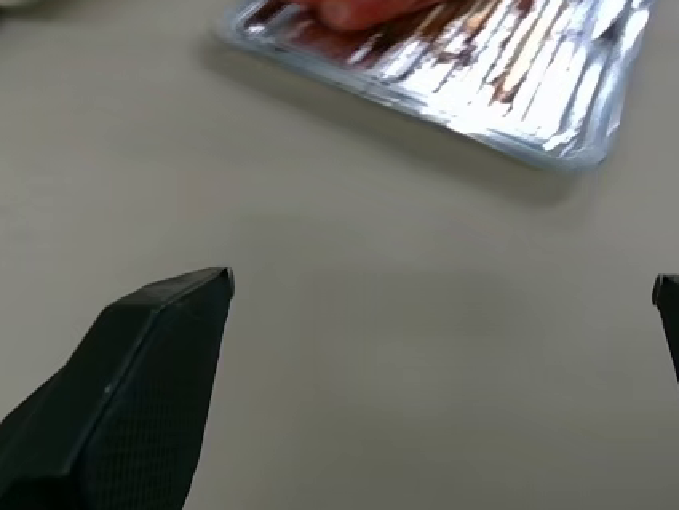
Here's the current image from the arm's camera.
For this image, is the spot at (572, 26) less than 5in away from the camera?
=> no
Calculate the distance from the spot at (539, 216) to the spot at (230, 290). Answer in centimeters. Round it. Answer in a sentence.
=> The direct distance between the spot at (539, 216) and the spot at (230, 290) works out to 14cm.
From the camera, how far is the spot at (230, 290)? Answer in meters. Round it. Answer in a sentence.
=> In camera coordinates, the spot at (230, 290) has a depth of 0.11m.
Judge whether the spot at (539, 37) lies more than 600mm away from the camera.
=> no
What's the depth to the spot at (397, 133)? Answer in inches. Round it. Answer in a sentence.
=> The estimated depth of the spot at (397, 133) from the camera is 9in.
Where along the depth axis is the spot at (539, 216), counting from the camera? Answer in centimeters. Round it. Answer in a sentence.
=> The spot at (539, 216) sits 21cm from the camera.
